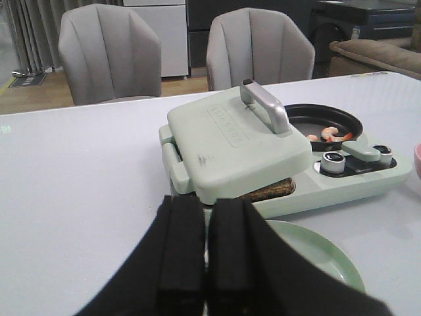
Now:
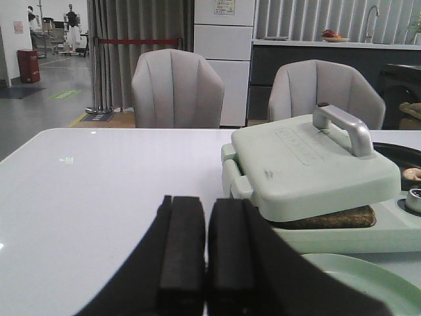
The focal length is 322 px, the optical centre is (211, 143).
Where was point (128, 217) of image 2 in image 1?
[76, 212]
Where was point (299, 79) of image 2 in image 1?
[234, 31]
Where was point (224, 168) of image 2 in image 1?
[163, 152]
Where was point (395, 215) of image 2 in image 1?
[311, 178]
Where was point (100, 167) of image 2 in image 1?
[39, 159]
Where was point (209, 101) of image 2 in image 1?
[146, 58]
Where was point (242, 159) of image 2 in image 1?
[178, 144]
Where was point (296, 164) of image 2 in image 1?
[226, 147]
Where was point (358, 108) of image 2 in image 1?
[291, 55]
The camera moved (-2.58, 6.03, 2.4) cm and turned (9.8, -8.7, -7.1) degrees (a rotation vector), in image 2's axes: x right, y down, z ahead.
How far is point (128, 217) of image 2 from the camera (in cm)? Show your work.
Same point in image 1: (76, 212)
Lens distortion: small
Corrected for the turn = (76, 212) rotated by (-9.8, 8.7, 7.1) degrees = (115, 252)
Parallax in y = 252 - 217 = 35 px
Pixels from centre = 252 - 143 = 109 px
Depth = (focal length * move down - pixels from centre * move ahead) / parallax = (322 * 6.03 - 109 * 2.4) / 35 = (1941.66 - 261.6) / 35 = 1680.06 / 35 = 48.0 cm
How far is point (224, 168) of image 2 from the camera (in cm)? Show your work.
Same point in image 1: (163, 152)
Lens distortion: small
Corrected for the turn = (163, 152) rotated by (-9.8, 8.7, 7.1) degrees = (208, 204)
Parallax in y = 204 - 168 = 36 px
Pixels from centre = 204 - 143 = 61 px
Depth = (focal length * move down - pixels from centre * move ahead) / parallax = (322 * 6.03 - 61 * 2.4) / 36 = (1941.66 - 146.4) / 36 = 1795.26 / 36 = 49.9 cm
